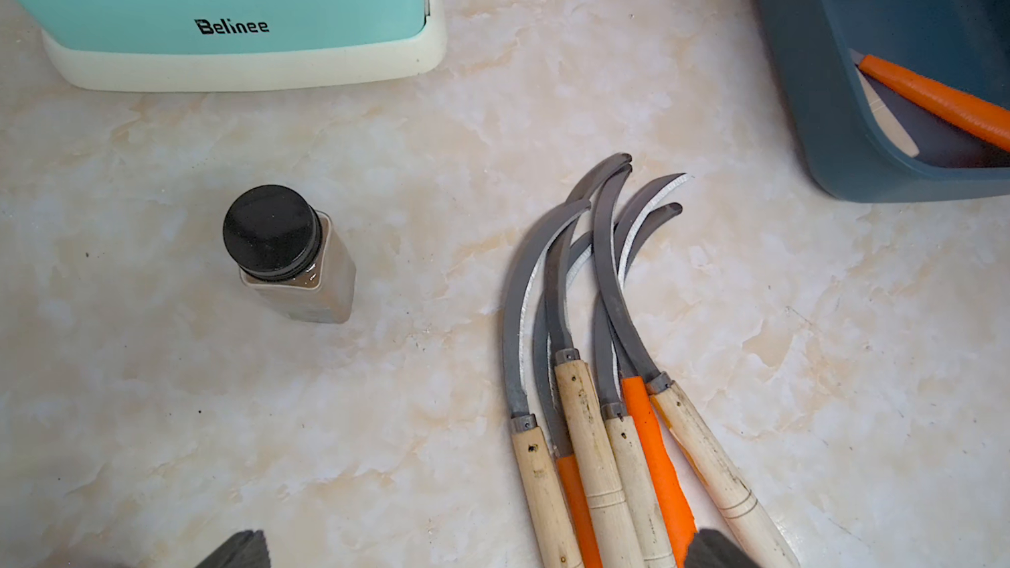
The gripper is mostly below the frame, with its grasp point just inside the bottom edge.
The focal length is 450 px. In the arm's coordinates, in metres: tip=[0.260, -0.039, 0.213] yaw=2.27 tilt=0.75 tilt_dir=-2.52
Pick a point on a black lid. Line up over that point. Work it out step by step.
Black lid: at (287, 252)
Spot straight below the gripper: (452, 480)
Error right in the picture ≈ -0.079 m
Error up in the picture ≈ 0.102 m
Picture right, in the arm's axes = (cos(yaw), sin(yaw)) = (cos(2.27), sin(2.27)) = (-0.644, 0.765)
Picture up, in the arm's axes = (-sin(yaw), cos(yaw)) = (-0.765, -0.644)
Move = error right × picture right + error up × picture up = -0.079 × (-0.644, 0.765) + 0.102 × (-0.765, -0.644) = (-0.027, -0.126) m
Target = tip + move = (0.260, -0.039) + (-0.027, -0.126) = (0.233, -0.165) m
Length of the move = √((-0.027)² + (-0.126)²) = 0.129 m
Lined up before the move (within 0.02 m)? 0.129 ≥ 0.02, so no
